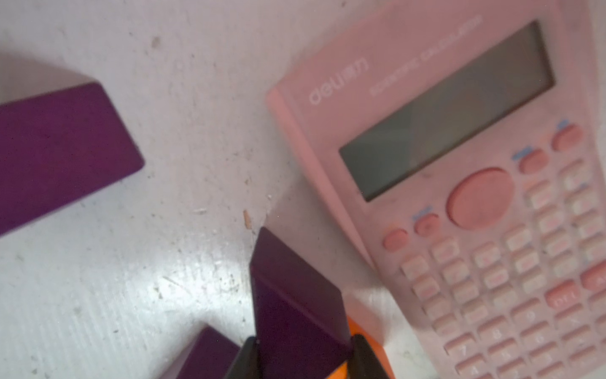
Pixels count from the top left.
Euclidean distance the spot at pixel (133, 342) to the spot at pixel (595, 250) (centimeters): 17.9
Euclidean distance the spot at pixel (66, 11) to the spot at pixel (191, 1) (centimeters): 3.9
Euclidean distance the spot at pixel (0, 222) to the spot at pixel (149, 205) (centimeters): 3.8
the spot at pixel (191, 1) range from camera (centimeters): 8.8
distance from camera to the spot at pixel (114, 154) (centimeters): 9.2
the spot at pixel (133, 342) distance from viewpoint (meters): 0.121
